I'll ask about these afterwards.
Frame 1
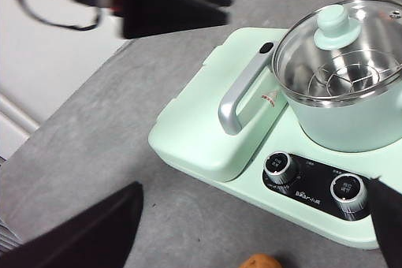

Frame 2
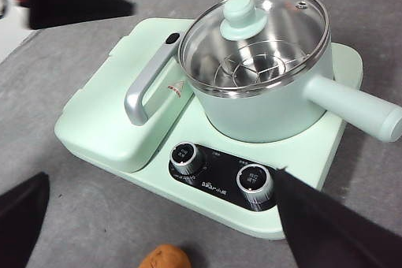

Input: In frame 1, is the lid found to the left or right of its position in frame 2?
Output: right
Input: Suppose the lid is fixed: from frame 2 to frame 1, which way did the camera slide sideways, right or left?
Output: left
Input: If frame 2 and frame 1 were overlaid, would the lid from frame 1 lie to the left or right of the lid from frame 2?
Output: right
